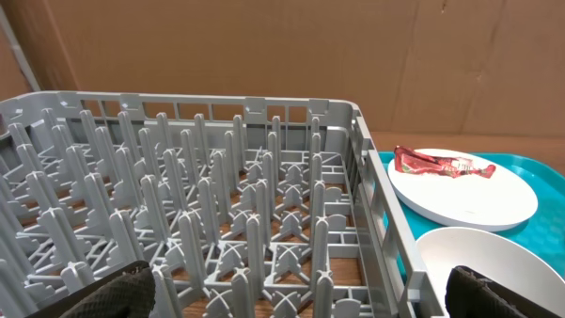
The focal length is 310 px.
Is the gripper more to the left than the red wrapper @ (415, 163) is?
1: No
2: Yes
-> 2
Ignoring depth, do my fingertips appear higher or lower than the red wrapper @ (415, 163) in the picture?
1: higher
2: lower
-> 2
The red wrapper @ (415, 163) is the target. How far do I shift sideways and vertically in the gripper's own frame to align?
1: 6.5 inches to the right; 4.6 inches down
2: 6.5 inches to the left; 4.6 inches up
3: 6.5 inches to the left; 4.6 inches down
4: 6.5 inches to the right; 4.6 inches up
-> 1
